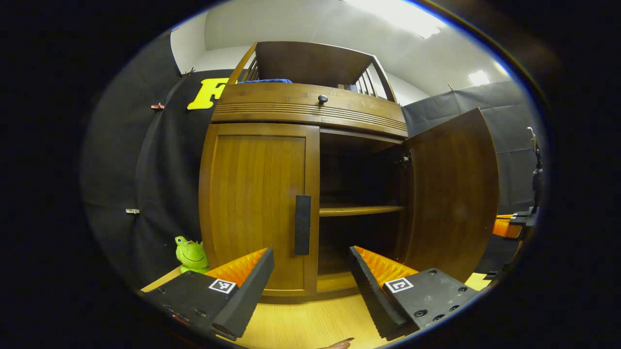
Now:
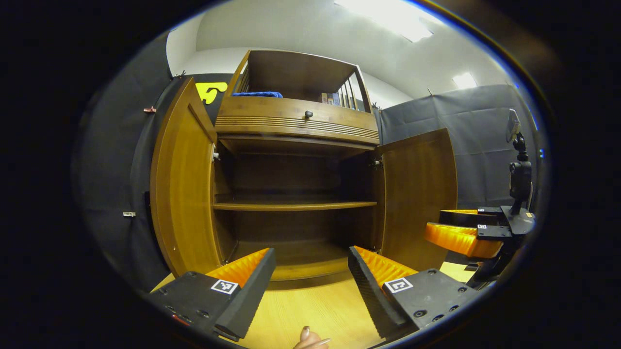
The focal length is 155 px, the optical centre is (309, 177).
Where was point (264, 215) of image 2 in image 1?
hidden
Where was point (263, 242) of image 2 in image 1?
hidden
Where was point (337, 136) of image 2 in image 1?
[359, 125]
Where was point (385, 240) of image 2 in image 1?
[411, 252]
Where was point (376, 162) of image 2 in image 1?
[405, 158]
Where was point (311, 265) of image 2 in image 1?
[322, 277]
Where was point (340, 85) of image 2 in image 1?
[358, 77]
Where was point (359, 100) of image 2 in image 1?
[380, 91]
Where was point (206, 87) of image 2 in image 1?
[216, 83]
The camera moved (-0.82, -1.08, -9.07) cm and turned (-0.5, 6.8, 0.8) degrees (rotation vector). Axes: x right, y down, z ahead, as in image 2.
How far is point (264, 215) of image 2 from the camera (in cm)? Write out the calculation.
In image 1: hidden, so can't triangulate
Depth by eye ~ 75.2 cm
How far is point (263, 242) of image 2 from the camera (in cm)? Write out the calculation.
In image 1: hidden, so can't triangulate
Depth by eye ~ 74.3 cm
